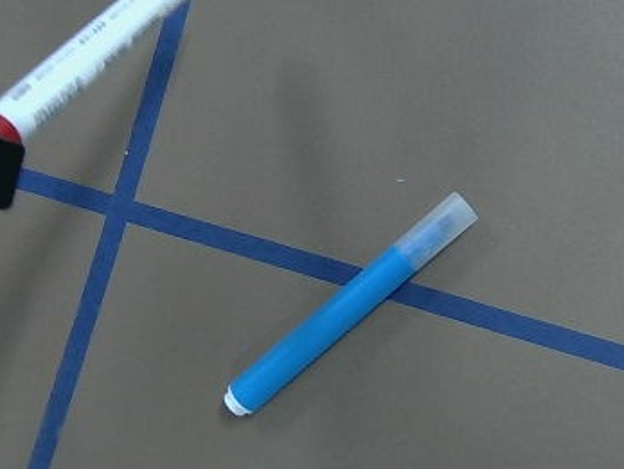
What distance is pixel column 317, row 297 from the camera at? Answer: 363 millimeters
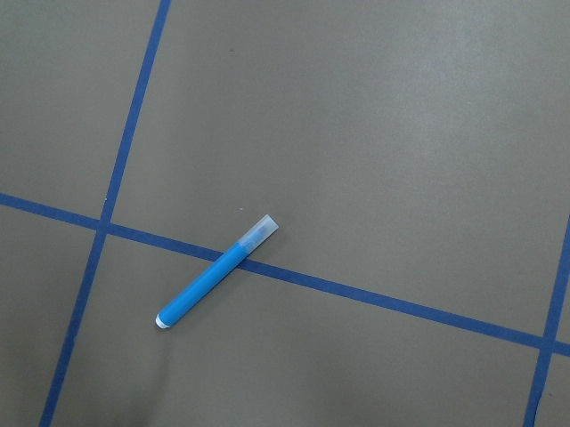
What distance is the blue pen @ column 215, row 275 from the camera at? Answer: 349 millimeters
